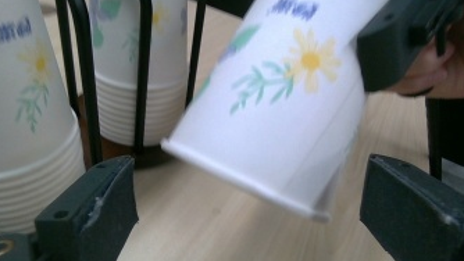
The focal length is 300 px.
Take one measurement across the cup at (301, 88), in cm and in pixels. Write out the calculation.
Real span ≈ 5.1 cm
Edge pixels: (218, 63), (362, 107)
Span in pixels = √((362 - 218)² + (107 - 63)²) = 151 px
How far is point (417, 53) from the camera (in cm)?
10.5
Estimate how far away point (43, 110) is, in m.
0.132
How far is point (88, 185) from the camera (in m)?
0.078
